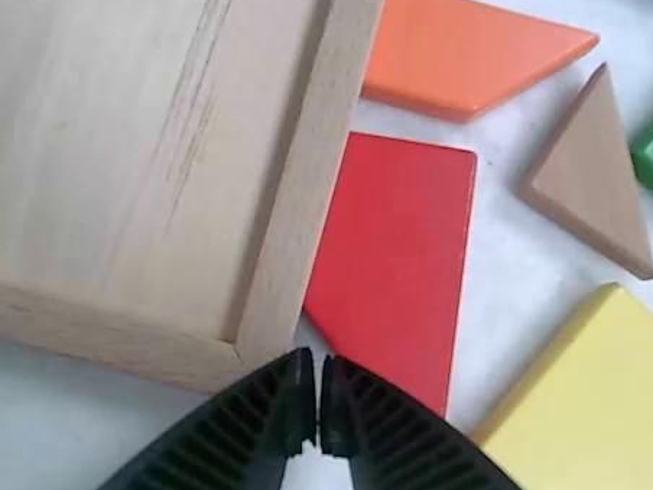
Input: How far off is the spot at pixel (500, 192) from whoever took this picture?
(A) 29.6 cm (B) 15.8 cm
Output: B
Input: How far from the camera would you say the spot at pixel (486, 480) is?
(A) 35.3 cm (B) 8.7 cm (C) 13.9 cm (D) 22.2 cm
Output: B
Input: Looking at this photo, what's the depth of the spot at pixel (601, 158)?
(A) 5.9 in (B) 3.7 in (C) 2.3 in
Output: A
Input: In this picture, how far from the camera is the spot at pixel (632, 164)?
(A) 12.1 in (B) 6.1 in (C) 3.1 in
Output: B
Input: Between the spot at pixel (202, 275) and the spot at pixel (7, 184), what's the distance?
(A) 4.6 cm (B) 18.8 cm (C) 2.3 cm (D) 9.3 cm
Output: A
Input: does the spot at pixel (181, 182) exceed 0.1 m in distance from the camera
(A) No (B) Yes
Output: B
